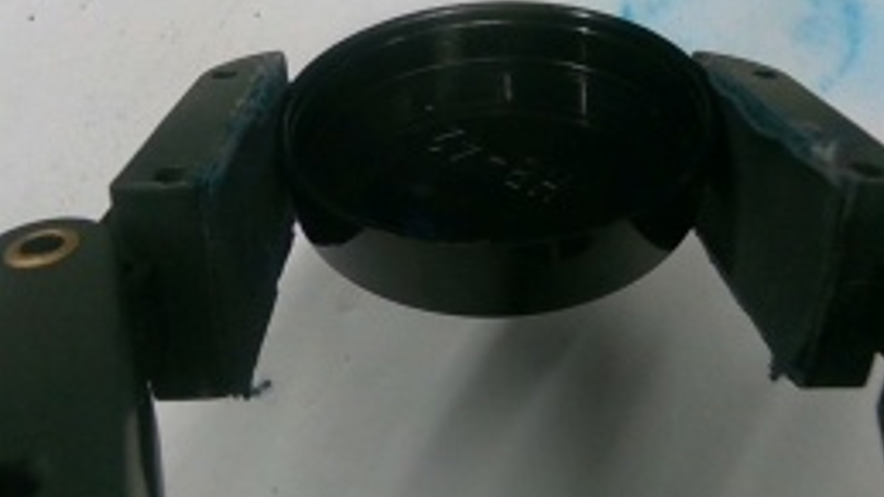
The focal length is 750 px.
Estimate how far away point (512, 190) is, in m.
0.089
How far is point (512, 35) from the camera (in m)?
0.101
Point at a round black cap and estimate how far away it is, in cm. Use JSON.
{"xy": [495, 149], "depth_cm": 9.5}
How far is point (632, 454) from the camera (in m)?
0.121
